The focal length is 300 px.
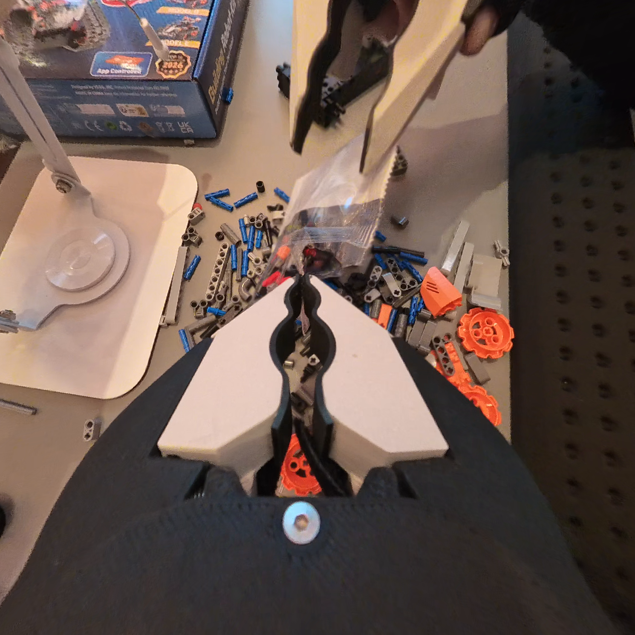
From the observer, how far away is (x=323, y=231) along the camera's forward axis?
16.1 cm

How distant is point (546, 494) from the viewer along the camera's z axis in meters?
0.202

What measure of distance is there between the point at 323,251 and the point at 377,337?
0.280 ft

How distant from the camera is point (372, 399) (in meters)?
0.076

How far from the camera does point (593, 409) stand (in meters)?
0.214

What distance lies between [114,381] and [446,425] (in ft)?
0.842

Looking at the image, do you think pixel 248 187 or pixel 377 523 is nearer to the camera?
pixel 377 523

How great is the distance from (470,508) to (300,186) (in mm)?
166

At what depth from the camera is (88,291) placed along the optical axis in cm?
25.3

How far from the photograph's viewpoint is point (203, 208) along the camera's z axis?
0.284m

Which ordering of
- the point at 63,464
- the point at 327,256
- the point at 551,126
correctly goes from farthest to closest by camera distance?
the point at 551,126
the point at 63,464
the point at 327,256

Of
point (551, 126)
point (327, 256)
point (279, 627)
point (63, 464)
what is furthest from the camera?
point (551, 126)

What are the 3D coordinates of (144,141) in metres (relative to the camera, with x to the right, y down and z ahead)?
(-0.182, -0.185, 0.306)

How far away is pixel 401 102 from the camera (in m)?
0.135

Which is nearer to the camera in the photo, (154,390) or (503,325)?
(154,390)

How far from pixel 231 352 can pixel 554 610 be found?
0.079 metres

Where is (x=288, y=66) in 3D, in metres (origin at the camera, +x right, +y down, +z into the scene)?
(-0.030, -0.255, 0.301)

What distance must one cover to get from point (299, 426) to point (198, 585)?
7.30 inches

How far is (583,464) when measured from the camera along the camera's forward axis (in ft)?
0.674

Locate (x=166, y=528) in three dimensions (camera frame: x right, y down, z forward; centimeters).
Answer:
(-2.4, 3.4, 4.8)

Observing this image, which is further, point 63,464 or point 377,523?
point 63,464

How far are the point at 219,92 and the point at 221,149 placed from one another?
52 mm

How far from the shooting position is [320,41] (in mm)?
136
